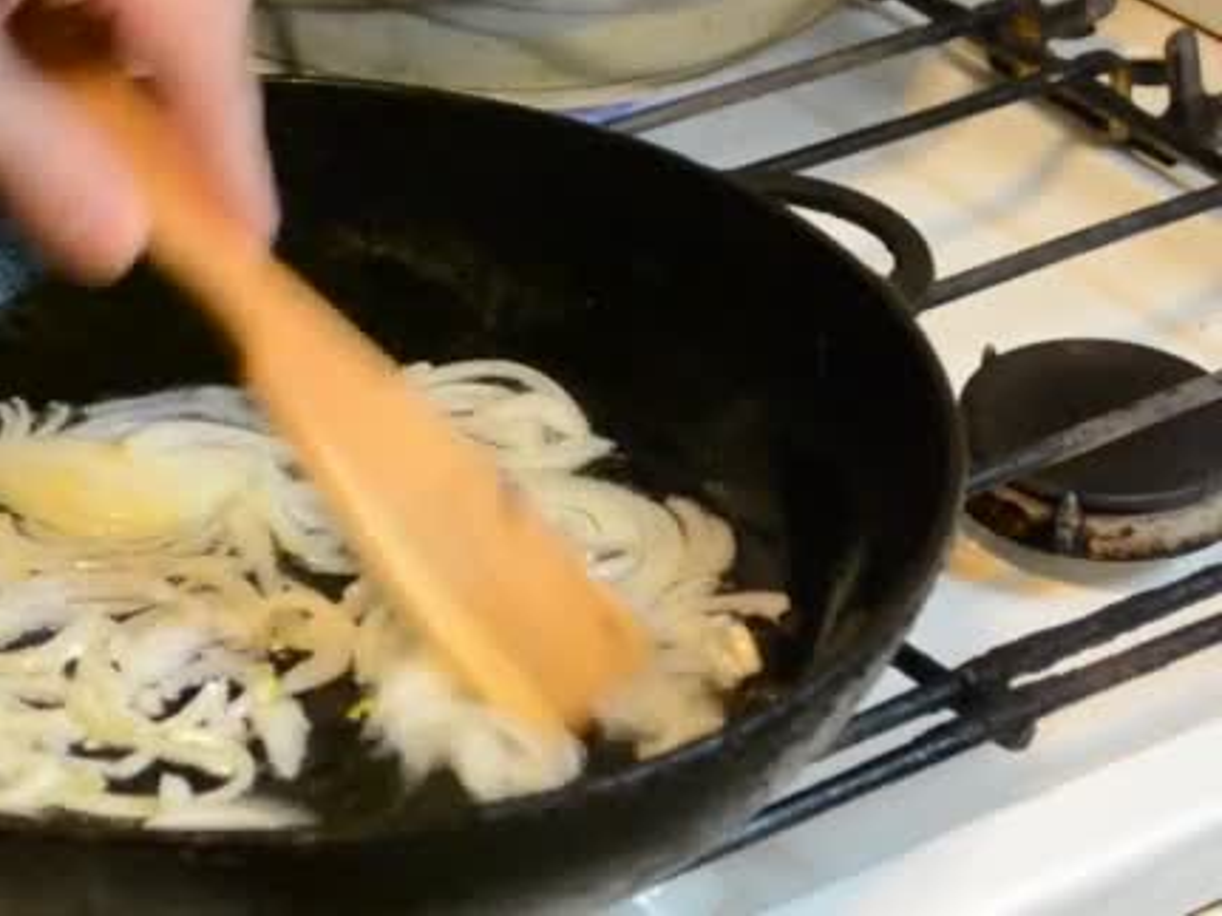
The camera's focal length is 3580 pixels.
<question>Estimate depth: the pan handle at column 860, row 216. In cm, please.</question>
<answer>It's about 69.1 centimeters away.</answer>
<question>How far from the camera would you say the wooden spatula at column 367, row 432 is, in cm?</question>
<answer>62.7 centimeters.</answer>
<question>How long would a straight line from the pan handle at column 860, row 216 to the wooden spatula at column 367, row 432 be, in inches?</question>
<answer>I'd say 4.8 inches.</answer>
